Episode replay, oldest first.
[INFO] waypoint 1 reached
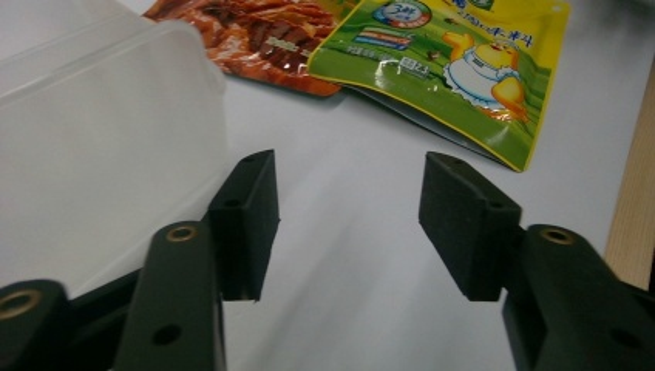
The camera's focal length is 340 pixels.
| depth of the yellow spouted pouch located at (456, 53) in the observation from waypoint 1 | 0.213 meters |
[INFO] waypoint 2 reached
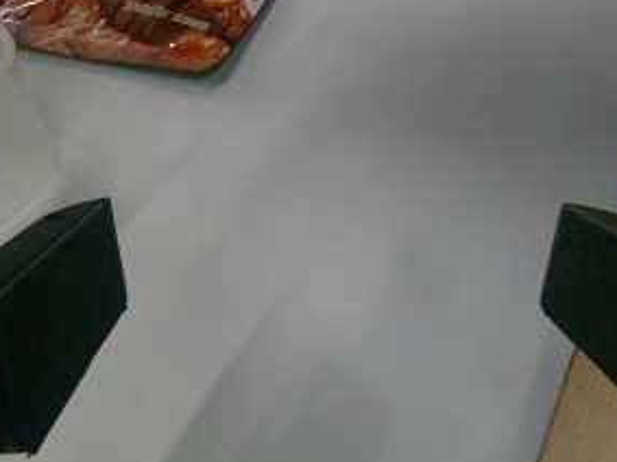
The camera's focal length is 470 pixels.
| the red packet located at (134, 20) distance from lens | 0.223 meters |
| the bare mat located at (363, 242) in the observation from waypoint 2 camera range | 0.163 meters |
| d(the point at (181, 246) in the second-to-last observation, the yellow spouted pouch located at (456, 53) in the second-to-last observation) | 0.207 meters |
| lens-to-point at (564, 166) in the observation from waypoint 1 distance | 0.198 meters |
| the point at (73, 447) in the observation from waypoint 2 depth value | 0.124 meters |
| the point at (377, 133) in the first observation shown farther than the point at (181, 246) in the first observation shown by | 0.130 meters |
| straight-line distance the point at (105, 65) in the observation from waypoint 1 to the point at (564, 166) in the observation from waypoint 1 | 0.230 meters |
